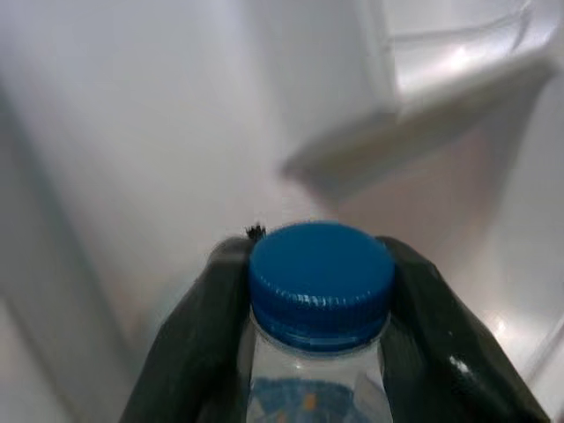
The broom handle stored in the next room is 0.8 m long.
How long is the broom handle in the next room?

0.8 m

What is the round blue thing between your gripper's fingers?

A bottle cap.

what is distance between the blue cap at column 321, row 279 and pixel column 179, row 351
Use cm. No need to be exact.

3

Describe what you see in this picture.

My dark gripper fingers are around a bottle with a blue cap, in front of a blurry, pale background of white and grey surfaces.

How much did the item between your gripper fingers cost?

I can't tell its price from the photo.

